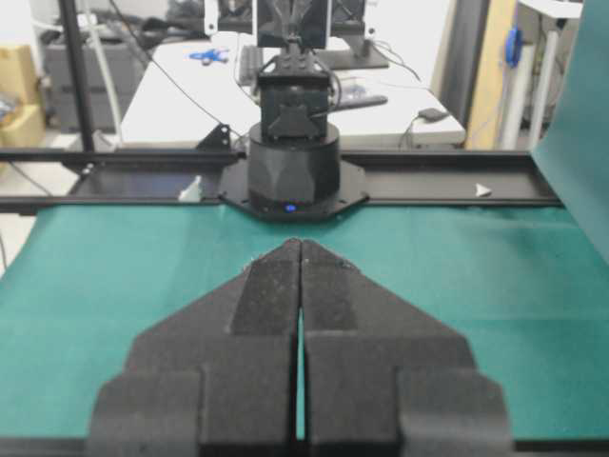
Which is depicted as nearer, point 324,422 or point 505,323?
point 324,422

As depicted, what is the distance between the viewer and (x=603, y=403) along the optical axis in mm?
521

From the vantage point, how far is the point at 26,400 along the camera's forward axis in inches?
20.23

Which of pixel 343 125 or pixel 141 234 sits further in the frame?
pixel 343 125

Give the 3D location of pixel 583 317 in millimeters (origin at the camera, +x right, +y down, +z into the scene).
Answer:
(285, 81, 623)

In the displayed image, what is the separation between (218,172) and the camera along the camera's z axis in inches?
35.89

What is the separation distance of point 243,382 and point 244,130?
1.032 m

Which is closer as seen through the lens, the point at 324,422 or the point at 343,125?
the point at 324,422

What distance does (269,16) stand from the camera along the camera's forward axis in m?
0.731

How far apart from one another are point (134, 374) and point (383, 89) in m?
1.334

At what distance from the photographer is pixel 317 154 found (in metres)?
0.768

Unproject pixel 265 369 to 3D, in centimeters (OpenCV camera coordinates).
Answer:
(-0.5, 1.9, 8.8)

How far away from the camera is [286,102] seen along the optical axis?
748mm

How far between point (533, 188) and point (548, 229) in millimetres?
125

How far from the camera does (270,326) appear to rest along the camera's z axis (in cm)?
10.1

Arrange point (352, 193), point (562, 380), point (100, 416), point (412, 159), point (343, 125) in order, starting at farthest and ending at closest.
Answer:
1. point (343, 125)
2. point (412, 159)
3. point (352, 193)
4. point (562, 380)
5. point (100, 416)

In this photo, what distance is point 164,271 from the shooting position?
68.3 centimetres

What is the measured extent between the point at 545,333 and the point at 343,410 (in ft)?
1.870

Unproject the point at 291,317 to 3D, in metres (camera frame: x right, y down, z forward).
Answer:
(-0.002, 0.014, 0.110)

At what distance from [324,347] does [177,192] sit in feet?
2.568

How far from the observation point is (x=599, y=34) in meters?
0.666

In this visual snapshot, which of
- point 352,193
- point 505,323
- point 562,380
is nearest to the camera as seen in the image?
point 562,380

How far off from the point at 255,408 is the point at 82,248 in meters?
0.691
